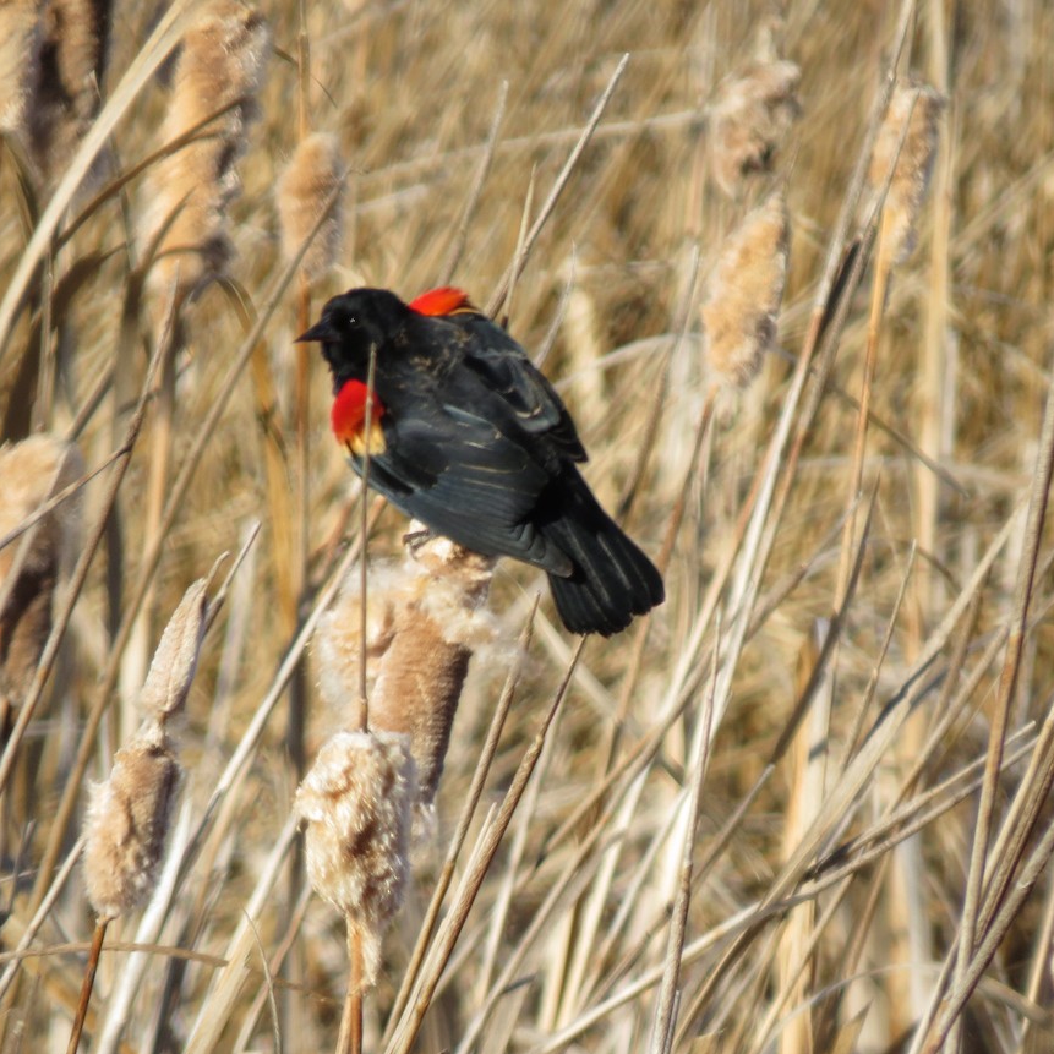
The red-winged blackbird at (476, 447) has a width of 0.088 m.
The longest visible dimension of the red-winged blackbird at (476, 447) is 0.200 m.
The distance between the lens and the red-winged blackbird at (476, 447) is 0.970 m.
